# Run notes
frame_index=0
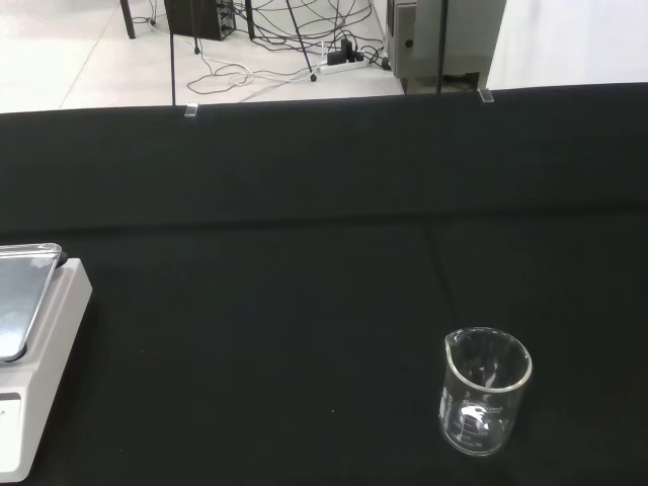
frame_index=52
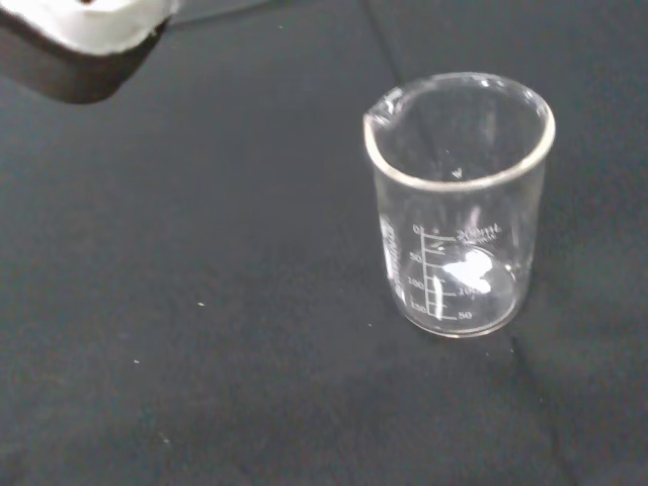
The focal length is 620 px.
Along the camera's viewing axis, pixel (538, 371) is 261 mm out.
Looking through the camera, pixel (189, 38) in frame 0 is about 2993 mm away.
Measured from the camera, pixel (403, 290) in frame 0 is 700 mm away.
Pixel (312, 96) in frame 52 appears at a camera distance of 417 mm.
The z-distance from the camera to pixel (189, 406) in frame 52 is 277 mm.
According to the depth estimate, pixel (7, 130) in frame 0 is 986 mm from the camera.
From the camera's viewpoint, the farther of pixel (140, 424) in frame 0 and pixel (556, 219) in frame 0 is pixel (556, 219) in frame 0.
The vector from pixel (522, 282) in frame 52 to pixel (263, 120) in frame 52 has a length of 214 mm.
